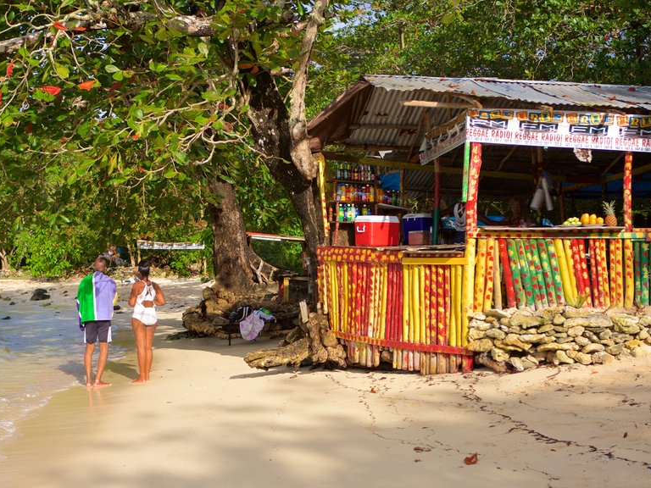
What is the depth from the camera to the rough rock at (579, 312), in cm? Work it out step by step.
Opposite edges: (563, 312), (592, 312)
Physical size across the line of sight ~ 31.8 cm
Size in pixels = 592 - 563 = 29 px
Focal length ~ 690 px
Depth = focal length * physical size / size in pixels = 690 * 31.8 / 29 = 756.6 cm
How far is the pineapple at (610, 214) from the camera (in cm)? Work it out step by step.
Opposite edges: (608, 201), (612, 226)
Physical size across the line of sight ~ 31.0 cm
Size in pixels = sqrt((612 - 608)**2 + (226 - 201)**2) = 25 px
Depth = focal length * physical size / size in pixels = 690 * 31.0 / 25 = 855.6 cm
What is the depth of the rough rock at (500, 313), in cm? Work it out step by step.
Opposite edges: (483, 313), (513, 314)
Physical size across the line of sight ~ 33.2 cm
Size in pixels = sqrt((513 - 483)**2 + (314 - 313)**2) = 30 px
Depth = focal length * physical size / size in pixels = 690 * 33.2 / 30 = 763.6 cm
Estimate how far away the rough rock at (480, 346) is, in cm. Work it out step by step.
Opposite edges: (467, 347), (493, 344)
Physical size across the line of sight ~ 28.4 cm
Size in pixels = sqrt((493 - 467)**2 + (347 - 344)**2) = 26 px
Depth = focal length * physical size / size in pixels = 690 * 28.4 / 26 = 753.7 cm
